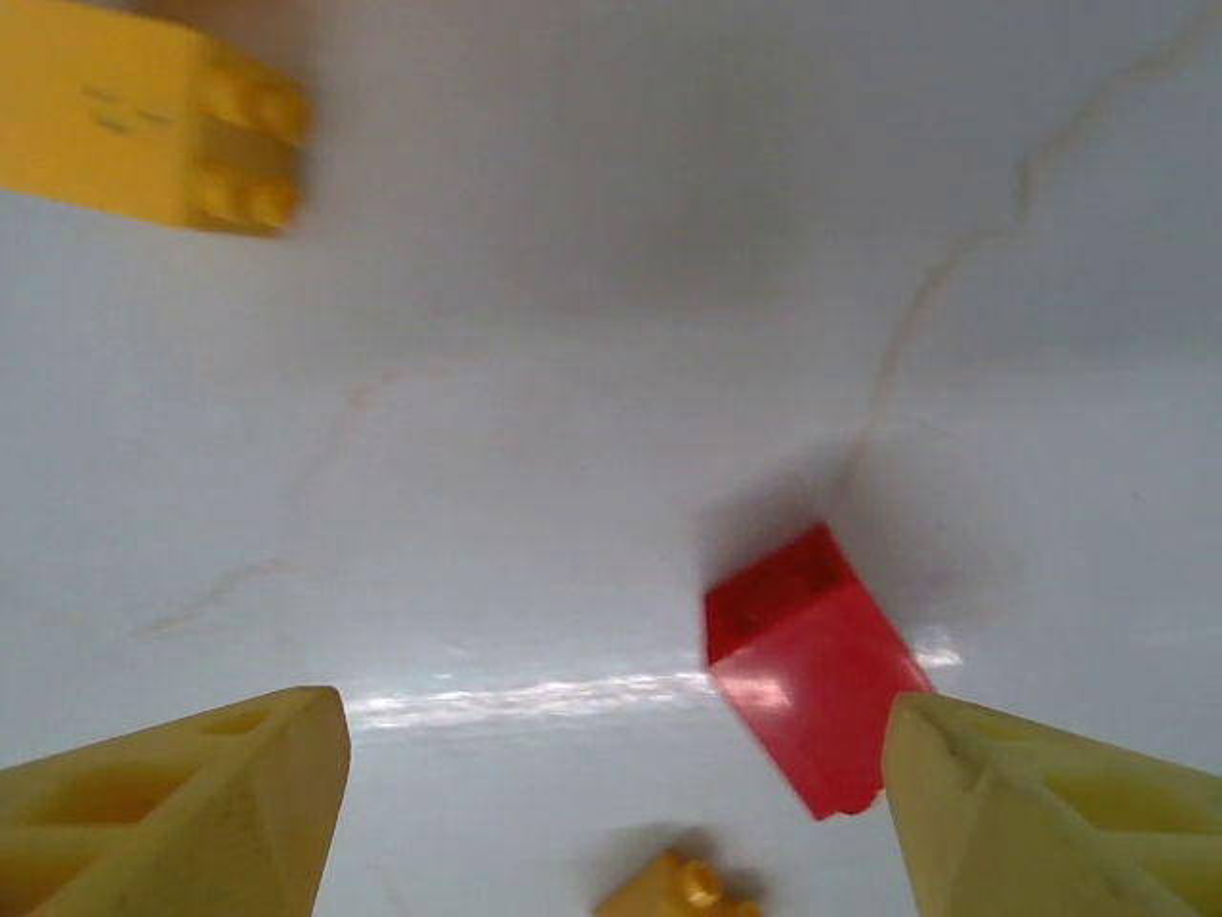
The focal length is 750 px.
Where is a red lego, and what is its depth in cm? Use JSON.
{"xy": [808, 660], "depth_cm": 13.1}
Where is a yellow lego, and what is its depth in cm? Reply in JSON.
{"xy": [134, 115], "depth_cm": 12.2}
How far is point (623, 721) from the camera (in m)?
0.172
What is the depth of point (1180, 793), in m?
0.067
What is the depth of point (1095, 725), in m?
0.160
